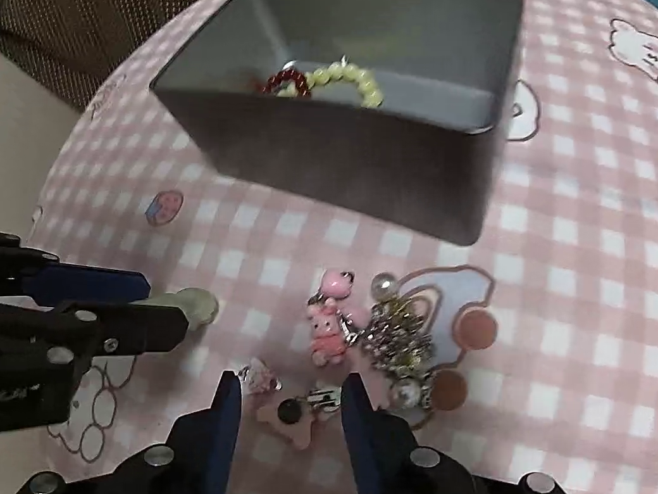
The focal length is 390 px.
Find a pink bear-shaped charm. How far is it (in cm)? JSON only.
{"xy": [326, 332], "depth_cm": 15.1}
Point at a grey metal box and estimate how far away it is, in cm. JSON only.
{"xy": [414, 161], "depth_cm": 11.4}
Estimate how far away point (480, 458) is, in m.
0.117
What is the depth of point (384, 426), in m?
0.091
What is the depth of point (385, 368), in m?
0.139
